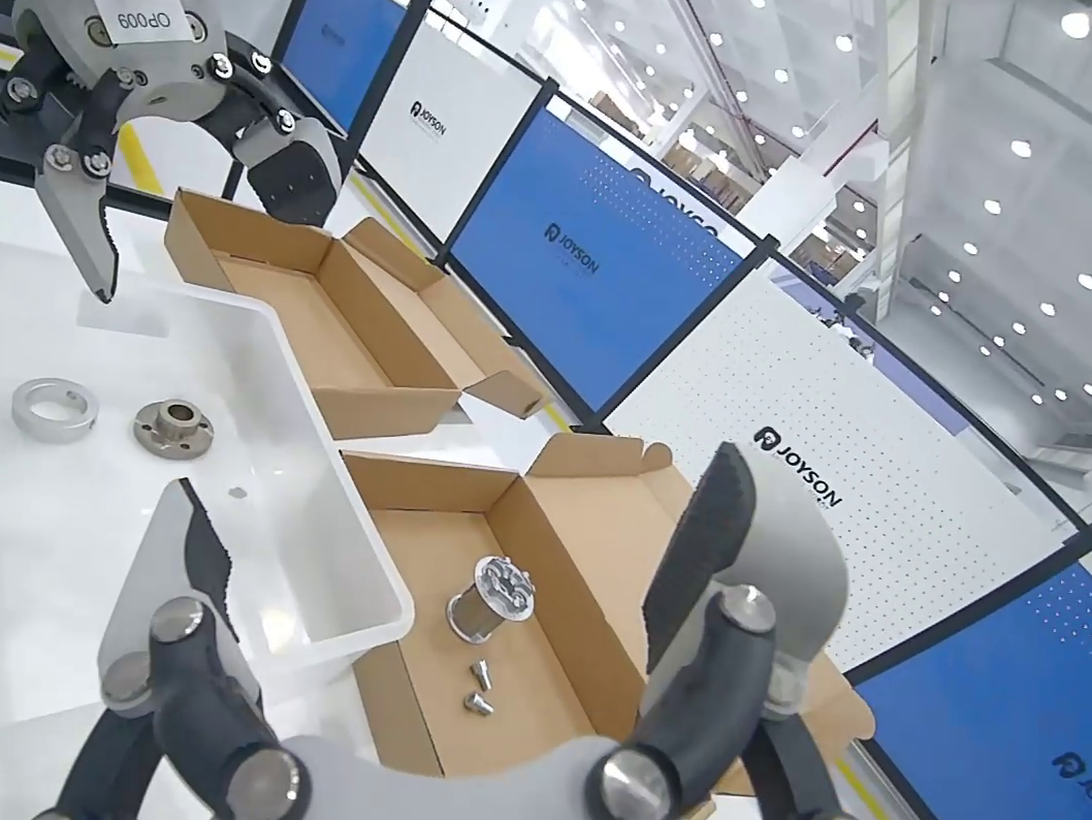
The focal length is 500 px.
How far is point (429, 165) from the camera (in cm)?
367.5
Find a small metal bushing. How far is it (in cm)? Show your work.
Pixel: (502, 595)
Endpoints: (466, 641), (518, 569)
Span in the image = √((518 − 466)² + (641 − 569)²) = 89 px
Actual span ≈ 6.7 cm
Distance from the camera = focal length × actual span ÷ span in the image = 500 × 6.7 ÷ 89 = 37.6 cm
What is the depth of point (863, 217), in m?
5.038
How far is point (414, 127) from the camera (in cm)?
376.1
